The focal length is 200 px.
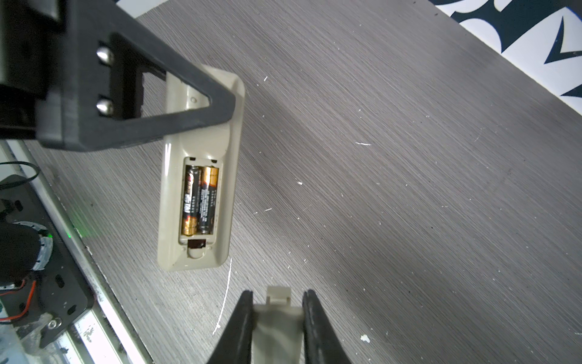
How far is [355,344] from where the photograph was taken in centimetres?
24.0

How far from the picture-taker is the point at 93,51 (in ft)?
0.292

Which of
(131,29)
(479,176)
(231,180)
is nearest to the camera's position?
(131,29)

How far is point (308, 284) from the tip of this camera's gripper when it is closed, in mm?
180

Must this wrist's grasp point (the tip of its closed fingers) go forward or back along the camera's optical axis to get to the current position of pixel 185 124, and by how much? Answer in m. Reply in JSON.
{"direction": "forward", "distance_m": 0.023}

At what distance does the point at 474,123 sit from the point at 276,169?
0.337 meters

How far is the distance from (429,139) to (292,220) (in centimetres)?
25.1

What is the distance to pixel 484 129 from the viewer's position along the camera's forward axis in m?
0.332

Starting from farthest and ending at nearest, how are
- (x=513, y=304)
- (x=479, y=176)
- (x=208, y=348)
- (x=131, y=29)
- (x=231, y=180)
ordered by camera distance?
1. (x=479, y=176)
2. (x=513, y=304)
3. (x=208, y=348)
4. (x=231, y=180)
5. (x=131, y=29)

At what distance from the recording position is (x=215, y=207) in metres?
0.144

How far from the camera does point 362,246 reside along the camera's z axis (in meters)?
0.272

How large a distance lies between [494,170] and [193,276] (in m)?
0.460

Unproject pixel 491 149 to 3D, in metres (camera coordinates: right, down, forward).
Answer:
(0.339, -0.051, 0.323)

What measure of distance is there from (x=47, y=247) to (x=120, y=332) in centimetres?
12.8

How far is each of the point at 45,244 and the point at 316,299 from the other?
0.326 m

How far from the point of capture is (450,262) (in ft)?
0.891

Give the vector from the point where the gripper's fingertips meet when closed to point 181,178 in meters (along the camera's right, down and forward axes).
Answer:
(-0.061, -0.054, 0.038)

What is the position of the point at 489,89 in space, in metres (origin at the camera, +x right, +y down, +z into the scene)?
(0.370, -0.155, 0.356)

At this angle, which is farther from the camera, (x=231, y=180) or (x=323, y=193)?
(x=323, y=193)

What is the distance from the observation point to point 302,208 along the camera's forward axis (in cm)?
28.2

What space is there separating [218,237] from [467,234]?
0.338m

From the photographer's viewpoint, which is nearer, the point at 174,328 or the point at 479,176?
the point at 174,328

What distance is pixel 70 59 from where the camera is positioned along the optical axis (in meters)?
0.085

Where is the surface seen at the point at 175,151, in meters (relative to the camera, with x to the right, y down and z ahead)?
(-0.065, -0.019, 0.129)

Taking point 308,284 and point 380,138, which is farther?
point 380,138

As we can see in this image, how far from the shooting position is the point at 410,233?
280mm

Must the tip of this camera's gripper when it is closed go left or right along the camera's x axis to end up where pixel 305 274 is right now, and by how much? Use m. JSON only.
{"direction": "right", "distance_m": 0.036}
